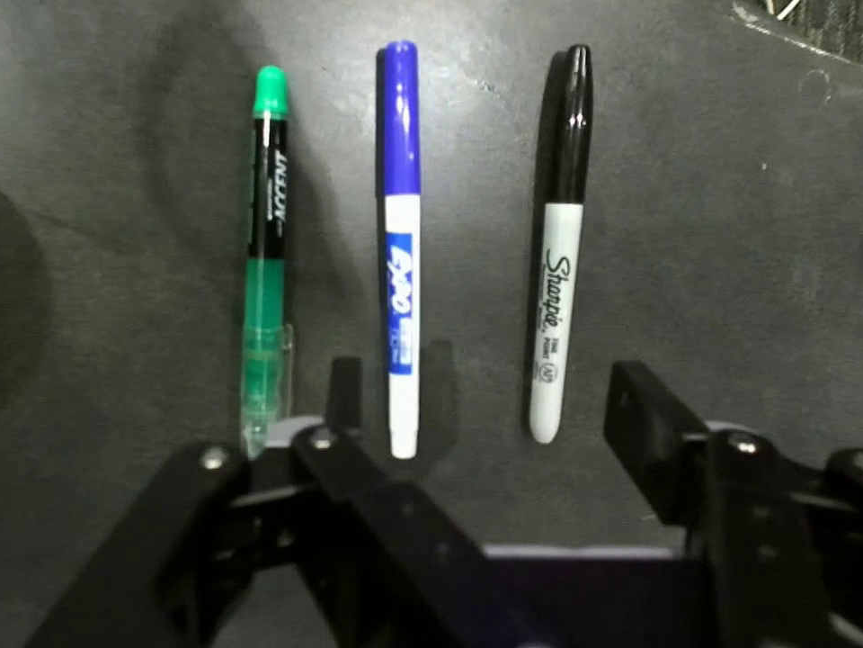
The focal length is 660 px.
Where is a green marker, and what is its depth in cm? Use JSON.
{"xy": [264, 270], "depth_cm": 20.3}
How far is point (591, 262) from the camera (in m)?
0.237
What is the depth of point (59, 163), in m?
0.195
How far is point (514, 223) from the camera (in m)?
0.227
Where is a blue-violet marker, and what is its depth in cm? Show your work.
Pixel: (404, 252)
Edges: (398, 41), (408, 458)
Span in the image = √((408 - 398)² + (458 - 41)²) = 417 px
True span ≈ 13.5 cm
Distance = focal length · true span / span in the image = 660 · 13.5 / 417 = 21.4 cm
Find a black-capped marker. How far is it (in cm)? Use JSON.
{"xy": [561, 245], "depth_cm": 22.0}
